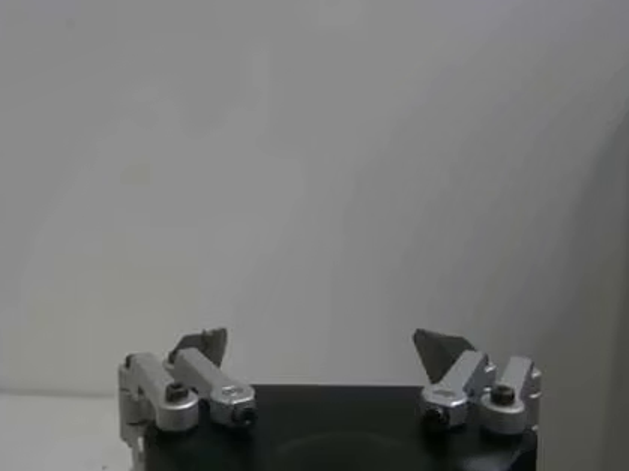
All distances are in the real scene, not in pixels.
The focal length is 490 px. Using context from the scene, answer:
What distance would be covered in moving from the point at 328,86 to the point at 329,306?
0.261 m

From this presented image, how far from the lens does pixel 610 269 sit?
0.588 meters

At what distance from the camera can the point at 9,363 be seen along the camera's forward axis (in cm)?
60.4

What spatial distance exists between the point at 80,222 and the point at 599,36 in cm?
64.6

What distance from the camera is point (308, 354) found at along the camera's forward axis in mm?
601

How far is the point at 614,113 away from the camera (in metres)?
0.569

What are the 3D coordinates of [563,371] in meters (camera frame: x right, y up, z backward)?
(0.299, -0.163, -0.601)

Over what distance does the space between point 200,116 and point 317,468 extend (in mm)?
509

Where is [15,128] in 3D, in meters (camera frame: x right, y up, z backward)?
(-0.362, 0.130, -0.577)

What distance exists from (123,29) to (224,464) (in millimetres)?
569

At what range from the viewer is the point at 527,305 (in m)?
0.593

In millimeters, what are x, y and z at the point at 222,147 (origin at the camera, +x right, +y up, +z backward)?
(-109, 104, -577)

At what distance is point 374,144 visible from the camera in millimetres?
576

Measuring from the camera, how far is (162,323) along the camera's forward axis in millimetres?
598

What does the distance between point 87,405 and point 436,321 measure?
1.407ft

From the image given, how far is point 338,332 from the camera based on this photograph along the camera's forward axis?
1.963 ft

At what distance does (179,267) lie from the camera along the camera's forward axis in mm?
592

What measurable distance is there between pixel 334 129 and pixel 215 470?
1.606 feet
